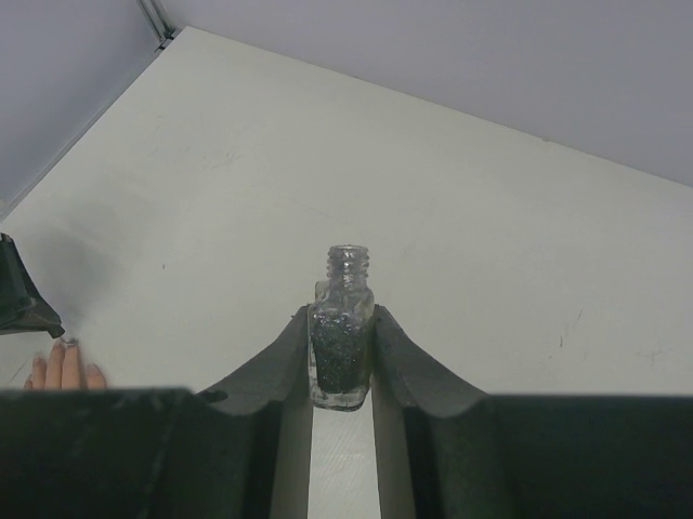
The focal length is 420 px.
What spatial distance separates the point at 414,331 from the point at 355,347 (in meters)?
0.422

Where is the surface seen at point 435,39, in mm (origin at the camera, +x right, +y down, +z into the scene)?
(121, -312, 579)

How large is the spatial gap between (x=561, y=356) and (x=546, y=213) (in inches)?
7.78

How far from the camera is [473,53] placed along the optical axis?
0.569 meters

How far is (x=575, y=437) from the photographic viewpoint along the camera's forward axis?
32 millimetres

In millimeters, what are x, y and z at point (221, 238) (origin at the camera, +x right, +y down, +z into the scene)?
(-180, -37, 600)

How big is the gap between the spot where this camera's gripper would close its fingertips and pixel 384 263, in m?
0.420

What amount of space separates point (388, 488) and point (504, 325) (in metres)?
0.482

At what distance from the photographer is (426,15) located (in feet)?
1.828

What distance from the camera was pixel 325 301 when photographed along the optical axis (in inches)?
4.66

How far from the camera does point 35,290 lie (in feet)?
1.589

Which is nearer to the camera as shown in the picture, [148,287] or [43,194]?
[148,287]

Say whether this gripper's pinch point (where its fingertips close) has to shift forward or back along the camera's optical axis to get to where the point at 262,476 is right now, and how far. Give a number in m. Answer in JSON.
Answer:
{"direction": "back", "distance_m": 0.092}

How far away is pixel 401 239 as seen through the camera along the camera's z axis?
1.897ft

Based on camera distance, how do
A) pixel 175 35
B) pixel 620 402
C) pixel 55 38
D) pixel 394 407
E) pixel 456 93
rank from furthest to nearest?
pixel 175 35 > pixel 55 38 > pixel 456 93 > pixel 394 407 > pixel 620 402

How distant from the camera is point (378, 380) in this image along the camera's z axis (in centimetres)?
10.1

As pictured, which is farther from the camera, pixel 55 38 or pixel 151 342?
pixel 55 38

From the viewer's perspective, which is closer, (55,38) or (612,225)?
(612,225)

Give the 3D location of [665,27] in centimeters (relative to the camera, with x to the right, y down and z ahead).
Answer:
(33.5, -25.0, 44.3)

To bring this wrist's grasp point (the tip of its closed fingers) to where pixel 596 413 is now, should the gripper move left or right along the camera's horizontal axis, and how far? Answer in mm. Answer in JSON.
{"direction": "right", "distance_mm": 21}

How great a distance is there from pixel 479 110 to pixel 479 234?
21.0 centimetres

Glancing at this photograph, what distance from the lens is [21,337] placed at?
56.0 cm

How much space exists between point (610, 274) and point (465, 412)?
1.958 ft

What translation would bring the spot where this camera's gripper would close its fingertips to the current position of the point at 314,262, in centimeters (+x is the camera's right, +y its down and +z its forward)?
(-4.4, -2.1, 42.4)

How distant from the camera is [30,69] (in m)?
0.669

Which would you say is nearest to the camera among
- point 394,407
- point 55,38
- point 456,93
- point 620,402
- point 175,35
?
point 620,402

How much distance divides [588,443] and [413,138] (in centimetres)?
65.5
